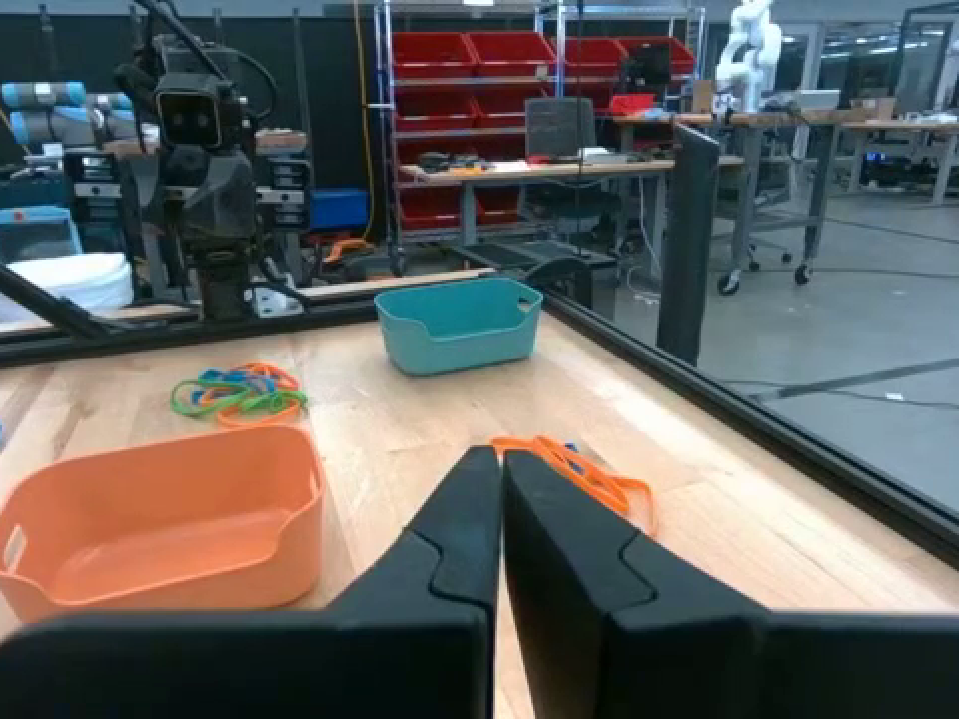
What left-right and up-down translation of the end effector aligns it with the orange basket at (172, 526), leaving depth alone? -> left by 16.9 cm, down by 16.9 cm
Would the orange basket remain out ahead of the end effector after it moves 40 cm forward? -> no
